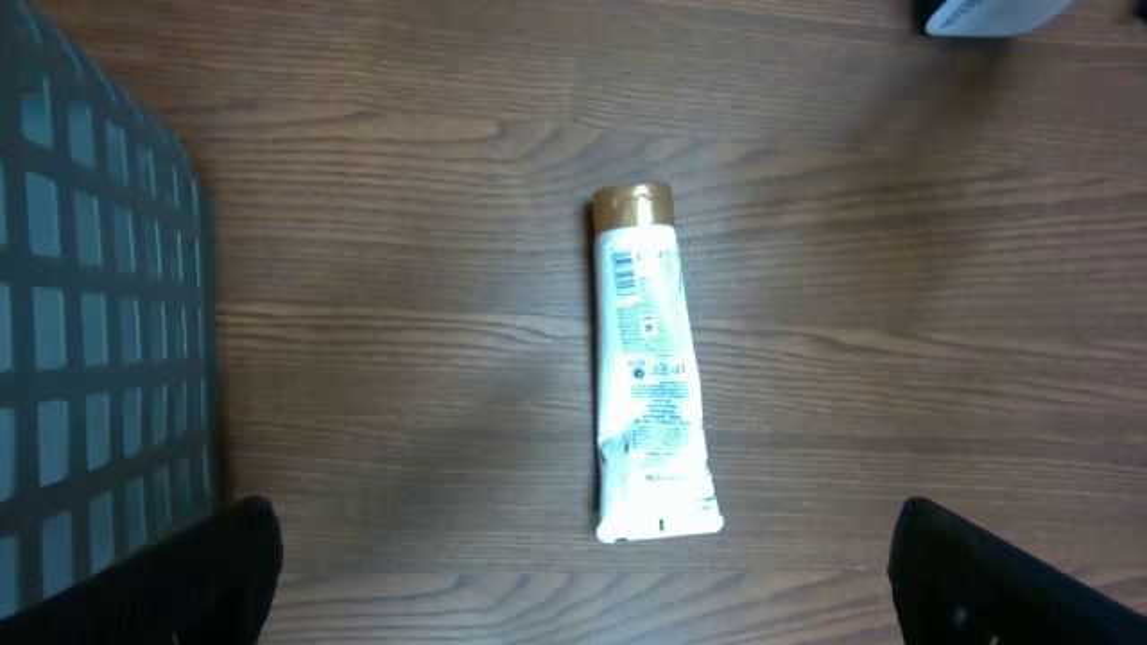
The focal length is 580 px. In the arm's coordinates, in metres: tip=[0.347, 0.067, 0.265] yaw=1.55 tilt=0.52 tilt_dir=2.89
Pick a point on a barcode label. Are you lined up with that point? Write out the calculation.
Barcode label: at (622, 258)
Spot straight below the gripper: (516, 398)
Offset right in the image ≈ 0.056 m
Offset up in the image ≈ 0.082 m
Image right, in the arm's axes = (cos(yaw), sin(yaw)) = (cos(1.55), sin(1.55)) = (0.021, 1.000)
Image up, in the arm's axes = (-sin(yaw), cos(yaw)) = (-1.000, 0.021)
Move = offset right · image right + offset up · image up = 0.056 · (0.021, 1.000) + 0.082 · (-1.000, 0.021) = (-0.081, 0.058) m
Goal = tip + move = (0.347, 0.067) + (-0.081, 0.058) = (0.266, 0.125) m
Length of the move = √((-0.081)² + 0.058²) = 0.100 m
Lined up (within 0.02 m)? 0.100 ≥ 0.02, so no
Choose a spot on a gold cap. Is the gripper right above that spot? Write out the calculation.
Gold cap: at (635, 205)
Spot straight below the gripper: (516, 398)
Offset right in the image ≈ 0.063 m
Offset up in the image ≈ 0.112 m
Image right, in the arm's axes = (cos(yaw), sin(yaw)) = (cos(1.55), sin(1.55)) = (0.021, 1.000)
Image up, in the arm's axes = (-sin(yaw), cos(yaw)) = (-1.000, 0.021)
Move = offset right · image right + offset up · image up = 0.063 · (0.021, 1.000) + 0.112 · (-1.000, 0.021) = (-0.111, 0.065) m
Goal = tip + move = (0.347, 0.067) + (-0.111, 0.065) = (0.236, 0.132) m
Length of the move = √((-0.111)² + 0.065²) = 0.129 m
Lined up (within 0.02 m)? 0.129 ≥ 0.02, so no
